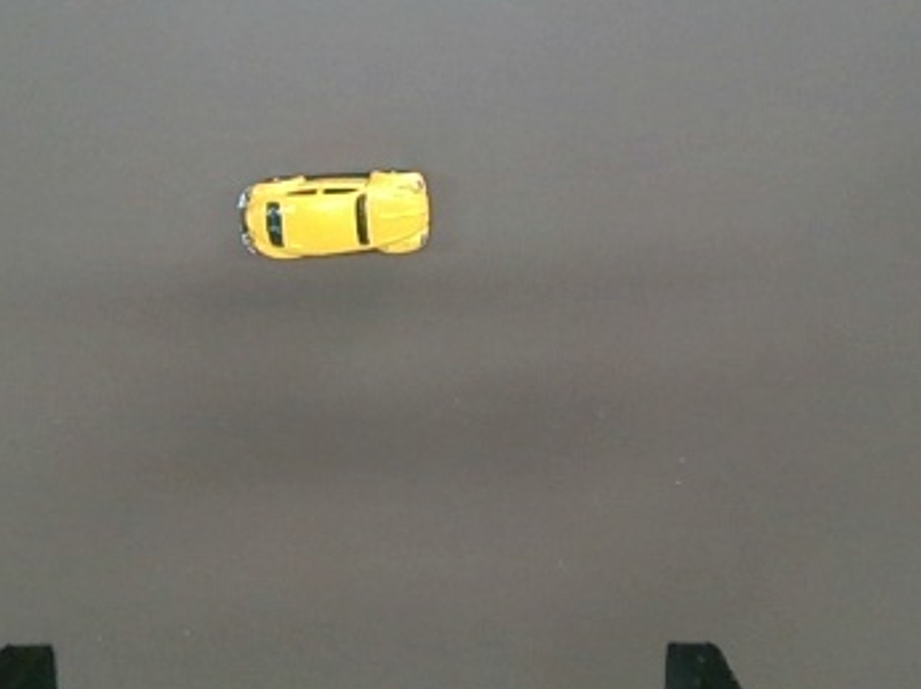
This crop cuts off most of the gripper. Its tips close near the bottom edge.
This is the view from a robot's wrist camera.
**How much more must the gripper move forward for its fingers to be level with the yellow beetle car (centimeters)? A rough figure will do.**
43 centimetres

**My fingers vs the yellow beetle car: how far apart, left to right (centimeters)? A rough figure will do.**
left by 6 centimetres

